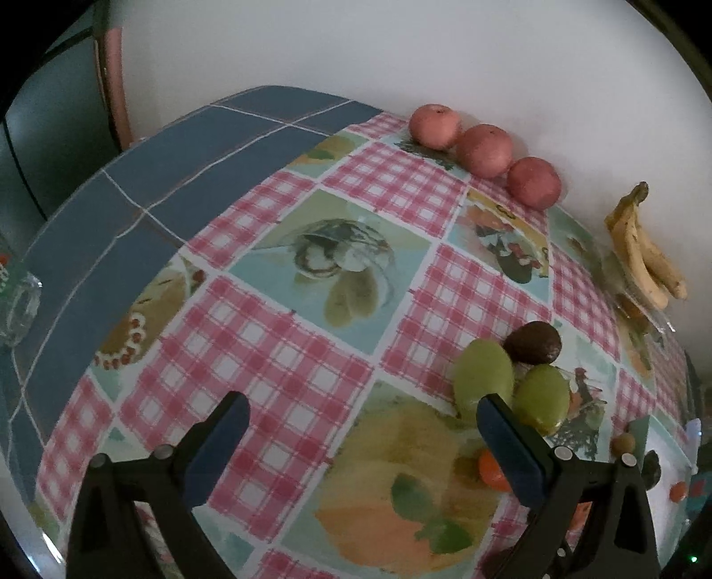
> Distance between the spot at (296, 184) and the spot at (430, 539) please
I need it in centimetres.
29.8 centimetres
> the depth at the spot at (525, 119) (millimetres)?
277 millimetres
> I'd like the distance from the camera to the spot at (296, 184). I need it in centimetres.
23.3 centimetres
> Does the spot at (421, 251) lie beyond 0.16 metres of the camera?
yes
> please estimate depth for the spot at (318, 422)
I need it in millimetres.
143 millimetres
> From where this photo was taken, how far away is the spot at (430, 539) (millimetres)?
116 millimetres
